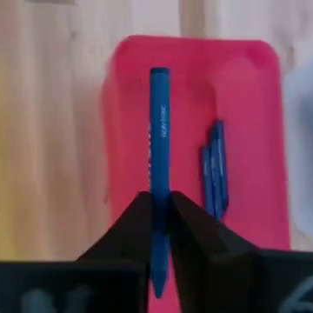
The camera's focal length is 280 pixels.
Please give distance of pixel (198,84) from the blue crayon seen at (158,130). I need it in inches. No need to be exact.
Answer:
7 inches.
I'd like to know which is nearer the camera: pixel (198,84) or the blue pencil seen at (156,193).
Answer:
The blue pencil seen at (156,193).
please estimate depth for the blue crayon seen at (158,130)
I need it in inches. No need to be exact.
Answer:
4 inches.
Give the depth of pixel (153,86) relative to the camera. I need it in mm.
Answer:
97 millimetres.
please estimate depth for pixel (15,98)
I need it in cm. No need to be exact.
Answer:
20 centimetres.
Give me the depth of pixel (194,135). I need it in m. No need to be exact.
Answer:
0.26 metres.
